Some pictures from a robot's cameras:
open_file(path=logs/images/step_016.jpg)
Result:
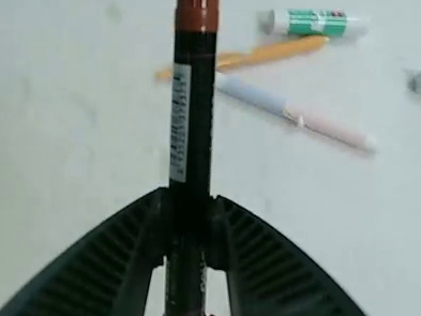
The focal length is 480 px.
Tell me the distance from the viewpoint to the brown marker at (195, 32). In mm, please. 108 millimeters
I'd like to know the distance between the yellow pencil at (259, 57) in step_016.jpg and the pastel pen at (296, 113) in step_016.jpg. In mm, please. 53 millimeters
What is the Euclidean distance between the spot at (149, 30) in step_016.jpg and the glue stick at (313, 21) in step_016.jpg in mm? 130 millimeters
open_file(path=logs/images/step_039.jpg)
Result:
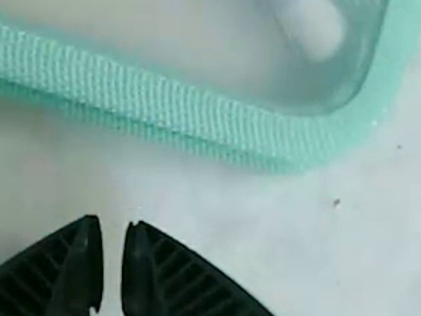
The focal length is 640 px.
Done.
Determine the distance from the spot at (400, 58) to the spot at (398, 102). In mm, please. 16 millimeters
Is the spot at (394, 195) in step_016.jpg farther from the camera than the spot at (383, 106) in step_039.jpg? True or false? true
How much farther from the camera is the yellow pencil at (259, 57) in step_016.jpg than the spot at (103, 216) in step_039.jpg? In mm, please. 208 millimeters
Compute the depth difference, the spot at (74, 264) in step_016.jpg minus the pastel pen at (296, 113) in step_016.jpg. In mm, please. -264 millimeters
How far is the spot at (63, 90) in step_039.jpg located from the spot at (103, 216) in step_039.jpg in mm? 35 millimeters
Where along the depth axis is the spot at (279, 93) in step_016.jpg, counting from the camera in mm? 372 millimeters
